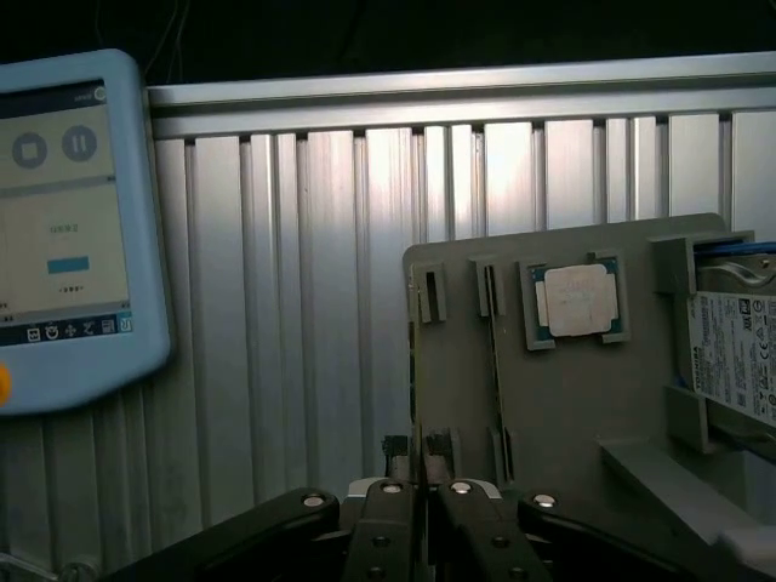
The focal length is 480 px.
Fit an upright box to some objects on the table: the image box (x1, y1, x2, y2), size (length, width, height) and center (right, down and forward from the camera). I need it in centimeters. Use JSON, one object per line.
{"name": "gray plastic tray", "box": [404, 215, 728, 498], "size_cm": [19.6, 17.5, 3.0], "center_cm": [11.4, 4.4, 30.2]}

